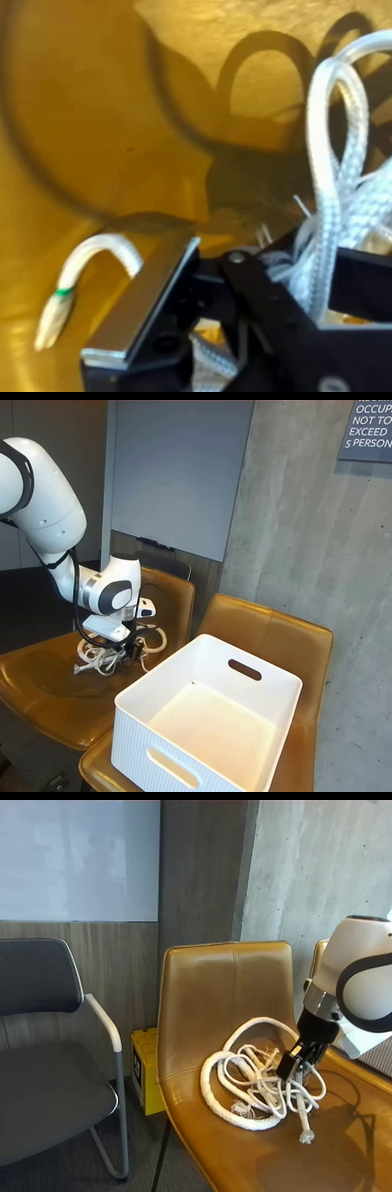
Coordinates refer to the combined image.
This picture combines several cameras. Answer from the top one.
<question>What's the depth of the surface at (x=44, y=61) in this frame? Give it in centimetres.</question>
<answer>Looks like 15.7 cm.</answer>
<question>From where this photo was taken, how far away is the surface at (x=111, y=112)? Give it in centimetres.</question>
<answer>Estimated at 16.6 cm.</answer>
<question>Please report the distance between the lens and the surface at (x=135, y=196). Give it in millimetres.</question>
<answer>Its depth is about 185 mm.</answer>
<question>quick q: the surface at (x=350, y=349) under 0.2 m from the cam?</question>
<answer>Yes</answer>
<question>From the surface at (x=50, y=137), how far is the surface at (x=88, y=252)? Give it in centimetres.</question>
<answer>Somewhere around 5.4 cm.</answer>
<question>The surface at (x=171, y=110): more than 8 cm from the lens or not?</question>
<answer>Yes</answer>
